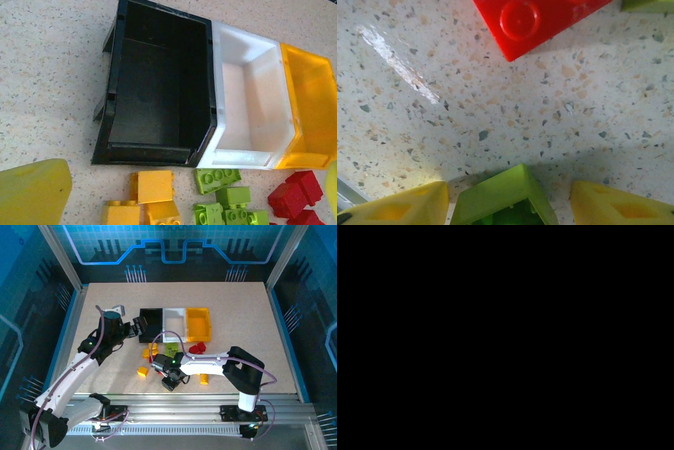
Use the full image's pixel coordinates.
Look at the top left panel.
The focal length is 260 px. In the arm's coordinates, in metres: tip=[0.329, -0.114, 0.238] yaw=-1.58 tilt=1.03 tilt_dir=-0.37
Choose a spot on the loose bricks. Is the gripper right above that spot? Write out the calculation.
Loose bricks: pixel (227, 216)
Where the gripper would land: (90, 192)
Error right in the picture ≈ 0.161 m
Error up in the picture ≈ -0.023 m
Picture right, in the arm's axes = (cos(yaw), sin(yaw)) = (cos(-1.58), sin(-1.58)) = (-0.009, -1.000)
Picture up, in the arm's axes = (-sin(yaw), cos(yaw)) = (1.000, -0.009)
Move = error right · picture right + error up · picture up = 0.161 · (-0.009, -1.000) + (-0.023) · (1.000, -0.009) = (-0.024, -0.161) m
Target = tip + move = (0.329, -0.114) + (-0.024, -0.161) = (0.305, -0.275) m
Length of the move = √((-0.024)² + (-0.161)²) = 0.163 m
Lined up (within 0.02 m)? 0.163 ≥ 0.02, so no
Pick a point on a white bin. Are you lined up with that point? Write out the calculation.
White bin: pixel (247, 45)
Where the gripper would land: (90, 192)
Error right in the picture ≈ 0.181 m
Error up in the picture ≈ 0.206 m
Picture right, in the arm's axes = (cos(yaw), sin(yaw)) = (cos(-1.58), sin(-1.58)) = (-0.009, -1.000)
Picture up, in the arm's axes = (-sin(yaw), cos(yaw)) = (1.000, -0.009)
Move = error right · picture right + error up · picture up = 0.181 · (-0.009, -1.000) + 0.206 · (1.000, -0.009) = (0.204, -0.183) m
Target = tip + move = (0.329, -0.114) + (0.204, -0.183) = (0.533, -0.297) m
Length of the move = √(0.204² + (-0.183)²) = 0.274 m
Lined up (within 0.02 m)? 0.274 ≥ 0.02, so no
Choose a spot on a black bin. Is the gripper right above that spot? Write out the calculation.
Black bin: pixel (114, 85)
Where the gripper would land: (90, 192)
Error right in the picture ≈ -0.007 m, after correcting for the viewing angle (in raw pixels, the point is right of the landing spot)
Error up in the picture ≈ 0.089 m
Picture right, in the arm's axes = (cos(yaw), sin(yaw)) = (cos(-1.58), sin(-1.58)) = (-0.009, -1.000)
Picture up, in the arm's axes = (-sin(yaw), cos(yaw)) = (1.000, -0.009)
Move = error right · picture right + error up · picture up = -0.007 · (-0.009, -1.000) + 0.089 · (1.000, -0.009) = (0.089, 0.006) m
Target = tip + move = (0.329, -0.114) + (0.089, 0.006) = (0.418, -0.108) m
Length of the move = √(0.089² + 0.006²) = 0.089 m
Lined up (within 0.02 m)? 0.089 ≥ 0.02, so no
